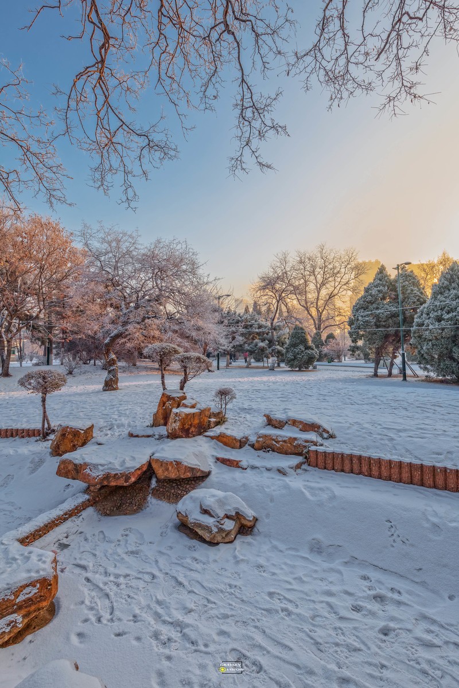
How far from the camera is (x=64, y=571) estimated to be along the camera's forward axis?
2730mm

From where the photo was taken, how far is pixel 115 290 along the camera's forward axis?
1113 cm

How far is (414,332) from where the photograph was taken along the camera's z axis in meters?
11.7

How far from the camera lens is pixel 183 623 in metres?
2.18

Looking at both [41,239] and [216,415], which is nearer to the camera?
[216,415]

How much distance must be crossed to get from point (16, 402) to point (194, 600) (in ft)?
27.4

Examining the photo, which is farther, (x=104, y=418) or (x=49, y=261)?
(x=49, y=261)

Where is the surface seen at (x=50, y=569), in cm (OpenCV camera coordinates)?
(-147, 185, 233)

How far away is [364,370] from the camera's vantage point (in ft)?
64.1

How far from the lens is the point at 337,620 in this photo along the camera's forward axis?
2.19 m

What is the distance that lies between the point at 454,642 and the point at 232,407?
4985 millimetres

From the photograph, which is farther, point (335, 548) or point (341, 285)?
point (341, 285)

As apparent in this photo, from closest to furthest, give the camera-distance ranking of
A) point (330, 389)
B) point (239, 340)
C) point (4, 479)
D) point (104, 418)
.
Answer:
point (4, 479), point (104, 418), point (330, 389), point (239, 340)

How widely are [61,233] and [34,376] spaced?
11413 millimetres

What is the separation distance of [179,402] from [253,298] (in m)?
17.6

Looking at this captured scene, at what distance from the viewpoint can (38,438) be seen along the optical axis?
5293 millimetres

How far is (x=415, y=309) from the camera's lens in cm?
1370

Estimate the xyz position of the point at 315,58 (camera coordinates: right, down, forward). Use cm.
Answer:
(84, -278, 277)

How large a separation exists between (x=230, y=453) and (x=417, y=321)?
35.9 ft

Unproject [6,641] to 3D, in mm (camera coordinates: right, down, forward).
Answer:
(-1576, 2098, 2006)

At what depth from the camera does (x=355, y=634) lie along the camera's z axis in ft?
6.79

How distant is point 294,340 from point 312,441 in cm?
1315

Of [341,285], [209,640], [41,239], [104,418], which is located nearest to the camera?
[209,640]
